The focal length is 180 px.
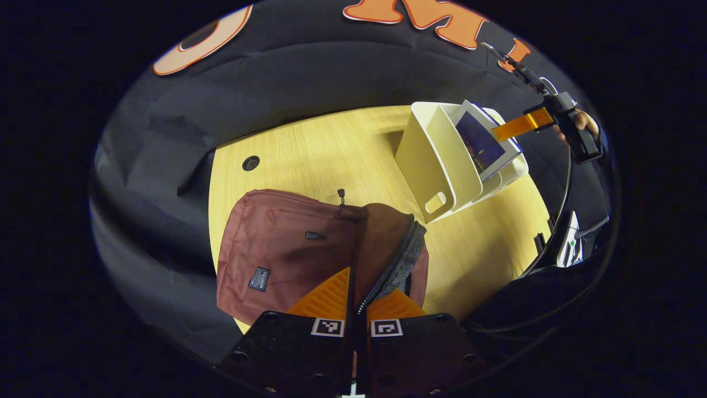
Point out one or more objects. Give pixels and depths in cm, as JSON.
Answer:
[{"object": "maroon schoolbag", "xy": [281, 248], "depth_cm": 30.1}, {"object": "wooden table", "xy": [309, 149], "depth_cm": 46.0}, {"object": "white bookshelf", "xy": [431, 160], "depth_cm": 29.9}]

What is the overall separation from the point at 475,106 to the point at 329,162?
0.38 metres

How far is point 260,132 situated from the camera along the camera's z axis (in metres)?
0.49

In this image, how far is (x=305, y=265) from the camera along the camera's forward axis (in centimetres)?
29.2

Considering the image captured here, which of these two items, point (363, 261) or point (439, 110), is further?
point (439, 110)

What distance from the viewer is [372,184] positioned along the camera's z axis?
1.393ft

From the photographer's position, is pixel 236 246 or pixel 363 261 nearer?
pixel 363 261

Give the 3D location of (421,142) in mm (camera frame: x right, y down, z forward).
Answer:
(135, -135, 312)

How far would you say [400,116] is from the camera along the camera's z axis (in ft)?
1.74

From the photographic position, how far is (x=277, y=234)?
0.31 metres

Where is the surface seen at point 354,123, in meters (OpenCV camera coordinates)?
(0.007, -0.284, 0.504)

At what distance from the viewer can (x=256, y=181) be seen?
1.377ft

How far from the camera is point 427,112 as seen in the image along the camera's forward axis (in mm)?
325

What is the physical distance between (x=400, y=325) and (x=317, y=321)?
3.9 centimetres

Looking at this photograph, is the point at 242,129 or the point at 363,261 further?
the point at 242,129

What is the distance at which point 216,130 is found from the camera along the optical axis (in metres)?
0.36

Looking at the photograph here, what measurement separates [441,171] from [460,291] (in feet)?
1.10

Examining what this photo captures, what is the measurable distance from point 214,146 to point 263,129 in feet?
0.63
